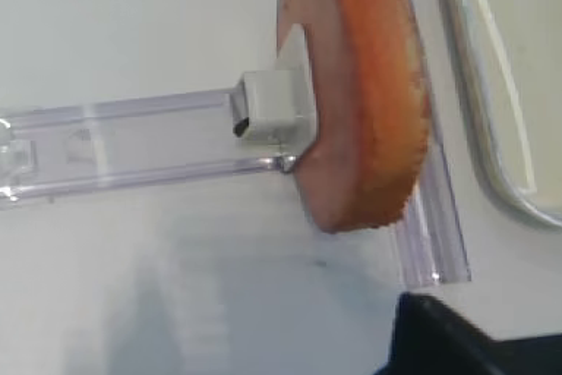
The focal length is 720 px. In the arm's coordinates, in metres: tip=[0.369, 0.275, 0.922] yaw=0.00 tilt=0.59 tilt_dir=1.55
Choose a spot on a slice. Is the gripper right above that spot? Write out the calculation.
Slice: at (356, 176)
Going straight down, the gripper lands at: (181, 316)
Error right in the picture ≈ 0.046 m
Error up in the picture ≈ 0.037 m
Picture right, in the arm's axes = (cos(yaw), sin(yaw)) = (cos(0.00), sin(0.00)) = (1.000, 0.000)
Picture up, in the arm's axes = (-sin(yaw), cos(yaw)) = (0.000, 1.000)
Move = error right × picture right + error up × picture up = 0.046 × (1.000, 0.000) + 0.037 × (0.000, 1.000) = (0.046, 0.037) m
Goal = tip + move = (0.369, 0.275) + (0.046, 0.037) = (0.415, 0.312) m
Distance to move = √(0.046² + 0.037²) = 0.059 m
Lined up (within 0.02 m)? 0.059 ≥ 0.02, so no
